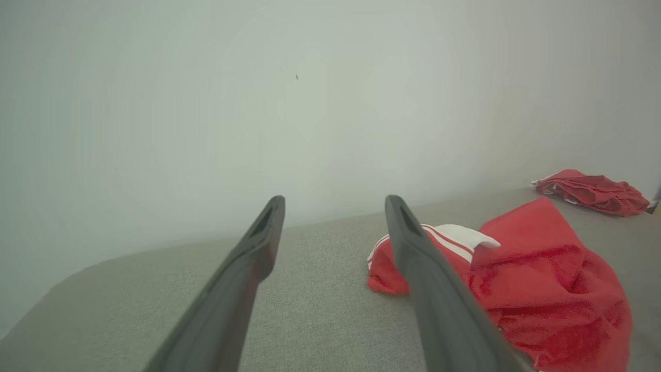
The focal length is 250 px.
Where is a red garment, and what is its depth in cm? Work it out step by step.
Location: (604, 195)
Edges: (587, 206), (595, 175)
Apparent size = √((595 − 587)² + (206 − 175)²) = 32 px
Actual size ≈ 6.0 cm
Depth = focal length × actual size ÷ apparent size = 250 × 6.0 ÷ 32 = 46.9 cm
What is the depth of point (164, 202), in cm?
52.5
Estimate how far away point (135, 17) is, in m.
0.399
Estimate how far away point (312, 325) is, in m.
0.269
